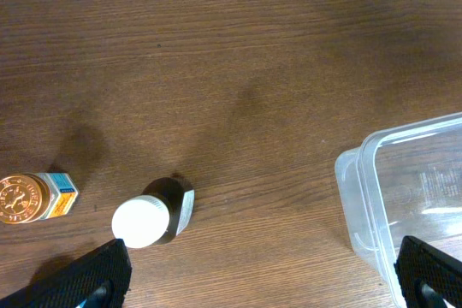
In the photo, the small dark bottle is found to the left of the gripper.
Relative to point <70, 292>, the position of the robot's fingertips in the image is higher.
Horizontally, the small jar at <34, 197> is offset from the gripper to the left.
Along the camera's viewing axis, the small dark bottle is 166 millimeters out.
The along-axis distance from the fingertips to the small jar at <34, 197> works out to 109 millimeters.
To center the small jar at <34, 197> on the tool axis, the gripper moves 182 millimeters left and 53 millimeters down.
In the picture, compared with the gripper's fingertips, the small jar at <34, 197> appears higher.
